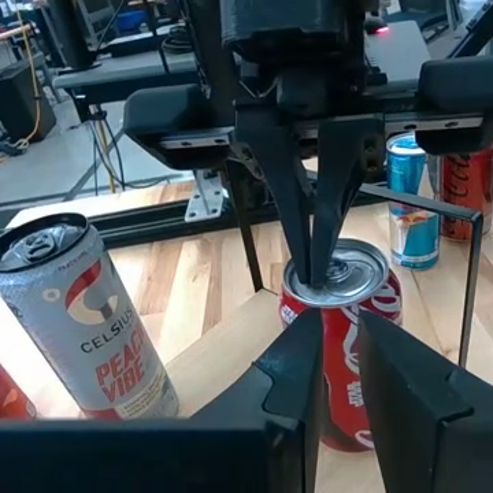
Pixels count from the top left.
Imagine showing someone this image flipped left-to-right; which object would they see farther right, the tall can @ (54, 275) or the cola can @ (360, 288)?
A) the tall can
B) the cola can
A)
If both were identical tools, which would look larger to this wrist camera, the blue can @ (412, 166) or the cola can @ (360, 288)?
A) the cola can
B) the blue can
A)
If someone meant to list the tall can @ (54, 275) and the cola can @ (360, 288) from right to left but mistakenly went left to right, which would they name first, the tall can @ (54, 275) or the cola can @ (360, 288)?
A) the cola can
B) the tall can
B)
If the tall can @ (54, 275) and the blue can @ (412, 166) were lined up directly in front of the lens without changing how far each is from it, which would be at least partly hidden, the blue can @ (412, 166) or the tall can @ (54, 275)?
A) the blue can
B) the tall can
A)
